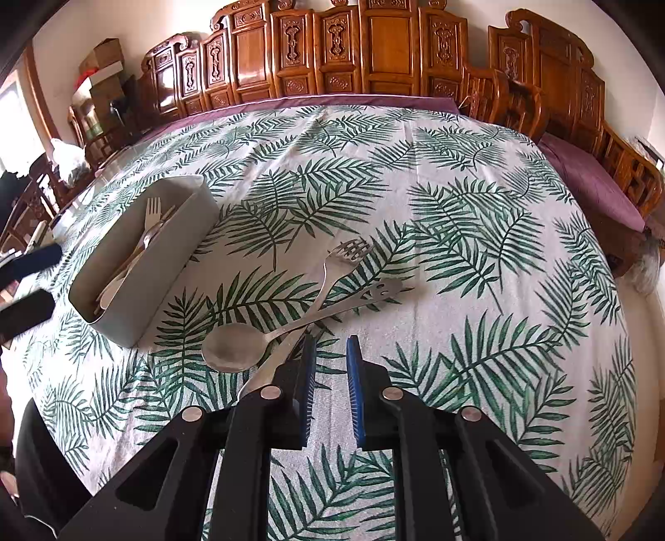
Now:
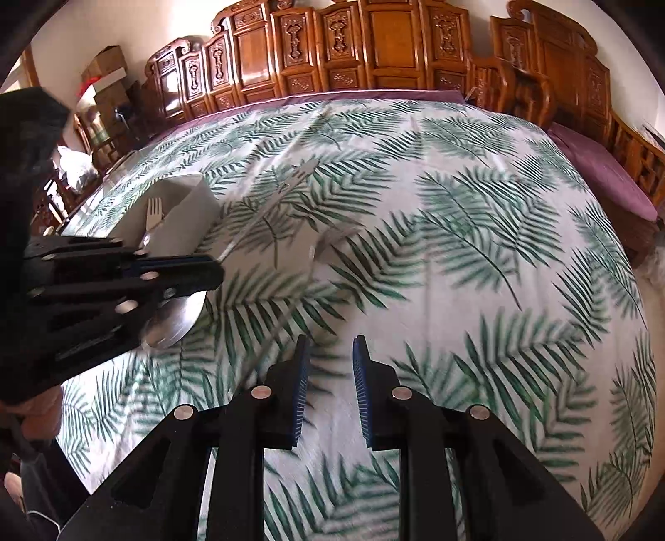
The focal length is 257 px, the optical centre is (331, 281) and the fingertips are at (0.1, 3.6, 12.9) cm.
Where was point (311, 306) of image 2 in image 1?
[309, 307]
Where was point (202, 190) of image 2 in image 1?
[203, 193]
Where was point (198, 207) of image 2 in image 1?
[199, 210]
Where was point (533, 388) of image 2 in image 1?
[513, 386]
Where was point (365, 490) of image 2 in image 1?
[361, 477]
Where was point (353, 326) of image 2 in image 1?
[347, 326]
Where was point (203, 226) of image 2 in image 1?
[203, 227]
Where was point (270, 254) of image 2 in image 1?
[269, 257]
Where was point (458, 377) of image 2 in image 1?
[444, 374]
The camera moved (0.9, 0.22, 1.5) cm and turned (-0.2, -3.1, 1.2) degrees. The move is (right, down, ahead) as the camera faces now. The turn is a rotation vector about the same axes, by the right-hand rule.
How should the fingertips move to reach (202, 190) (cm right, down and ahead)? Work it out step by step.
Match in image 1: (203, 193)
Lens distortion: noticeable, but triangulation still works here
With the camera's turn undone = (203, 193) rotated by (0.2, 3.1, -1.2) degrees = (218, 197)
Shift in x = 218 - 202 = 16 px
Pixels from centre = 218 - 331 = -113 px
Depth = (focal length * move right - pixels from centre * move ahead) / shift = (257 * 0.9 - (-113) * 1.5) / 16 = (231.3 - (-169.5)) / 16 = 400.8 / 16 = 25.1 cm
Right of the camera ≈ -14.5 cm
Down from the camera ≈ -10.2 cm
From the fingertips = (right, down, depth) - fingertips = (-14.5, -10.2, 25.1) - (0.1, 3.6, 12.9) = (-14.6, -13.8, 12.2) cm
Between the fingers? no
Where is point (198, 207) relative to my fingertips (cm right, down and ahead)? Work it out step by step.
Match in image 1: (199, 210)
Lens distortion: noticeable, but triangulation still works here
With the camera's turn undone = (199, 210) rotated by (0.2, 3.1, -1.2) degrees = (215, 213)
Shift in x = 215 - 198 = 17 px
Pixels from centre = 215 - 331 = -116 px
Depth = (focal length * move right - pixels from centre * move ahead) / shift = (257 * 0.9 - (-116) * 1.5) / 17 = (231.3 - (-174)) / 17 = 405.3 / 17 = 23.8 cm
Right of the camera ≈ -14.1 cm
Down from the camera ≈ -7.8 cm
From the fingertips = (right, down, depth) - fingertips = (-14.1, -7.8, 23.8) - (0.1, 3.6, 12.9) = (-14.2, -11.4, 10.9) cm
Between the fingers? no
